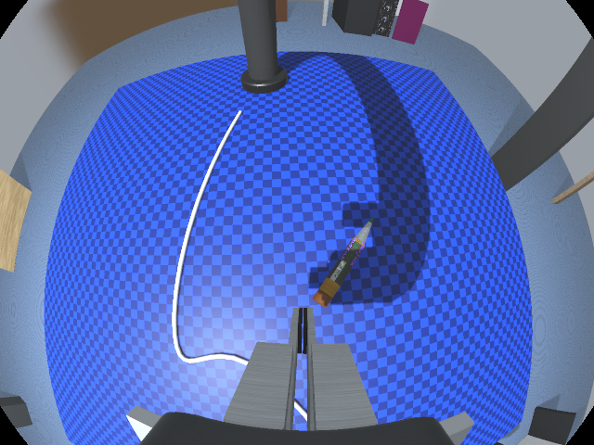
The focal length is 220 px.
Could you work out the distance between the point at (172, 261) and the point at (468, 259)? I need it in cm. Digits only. 40.3
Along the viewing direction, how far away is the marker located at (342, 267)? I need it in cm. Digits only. 22.2
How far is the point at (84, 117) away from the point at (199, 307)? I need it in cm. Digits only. 266.0
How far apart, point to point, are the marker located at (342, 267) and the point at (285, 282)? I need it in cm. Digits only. 6.5
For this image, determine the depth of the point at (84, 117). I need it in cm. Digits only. 129.7
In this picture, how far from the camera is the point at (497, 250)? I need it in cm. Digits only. 24.8
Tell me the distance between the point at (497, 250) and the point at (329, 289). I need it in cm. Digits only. 30.2
